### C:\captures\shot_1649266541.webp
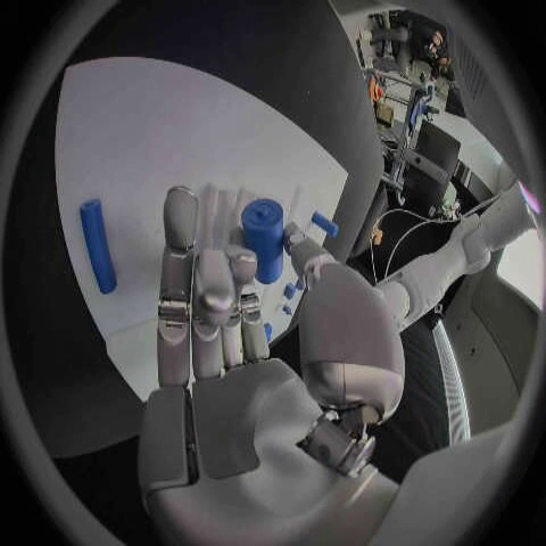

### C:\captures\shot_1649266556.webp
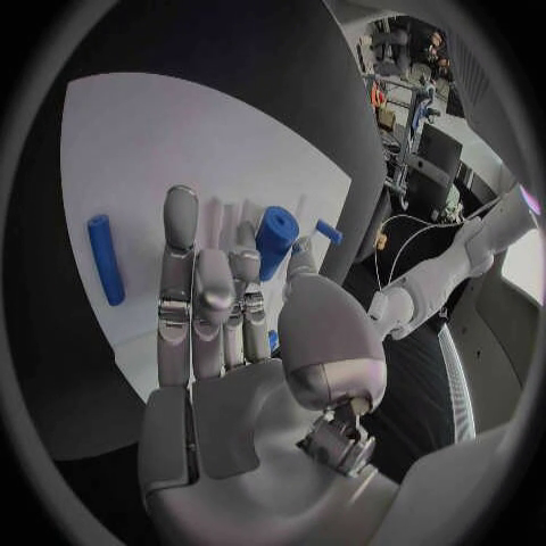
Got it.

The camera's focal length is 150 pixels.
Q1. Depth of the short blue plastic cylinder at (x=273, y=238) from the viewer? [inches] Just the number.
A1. 5.1

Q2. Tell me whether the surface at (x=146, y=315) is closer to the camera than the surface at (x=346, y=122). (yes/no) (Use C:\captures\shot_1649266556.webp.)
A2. Yes

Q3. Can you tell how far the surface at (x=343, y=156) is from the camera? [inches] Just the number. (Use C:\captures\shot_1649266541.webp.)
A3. 8.9

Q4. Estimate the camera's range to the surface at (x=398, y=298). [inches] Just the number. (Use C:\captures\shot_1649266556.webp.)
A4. 10.4

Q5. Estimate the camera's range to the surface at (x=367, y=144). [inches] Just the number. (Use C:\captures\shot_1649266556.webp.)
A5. 10.2

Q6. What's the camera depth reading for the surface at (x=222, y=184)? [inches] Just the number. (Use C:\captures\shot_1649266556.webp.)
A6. 4.5

